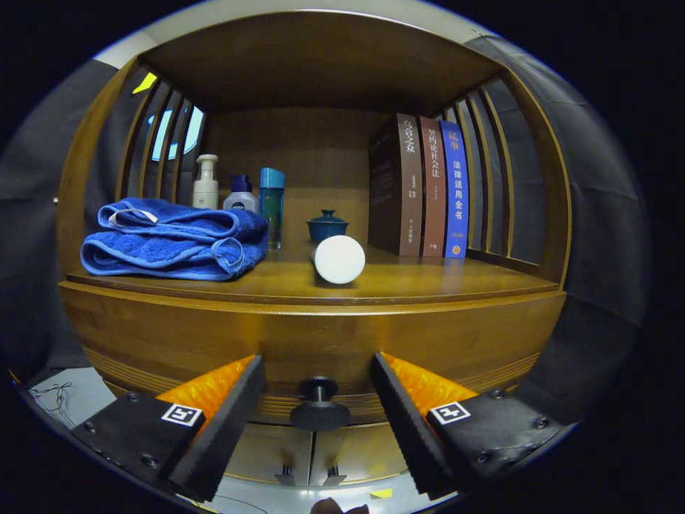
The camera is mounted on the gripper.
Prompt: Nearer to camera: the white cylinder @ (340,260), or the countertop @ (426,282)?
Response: The white cylinder.

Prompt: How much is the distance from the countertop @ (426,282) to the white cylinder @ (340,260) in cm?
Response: 8.0cm.

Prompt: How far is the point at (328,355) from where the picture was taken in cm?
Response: 13.3cm.

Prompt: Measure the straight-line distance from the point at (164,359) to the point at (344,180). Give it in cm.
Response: 47.4cm.

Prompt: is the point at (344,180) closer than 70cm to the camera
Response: Yes.

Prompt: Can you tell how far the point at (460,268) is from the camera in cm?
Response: 25.7cm.

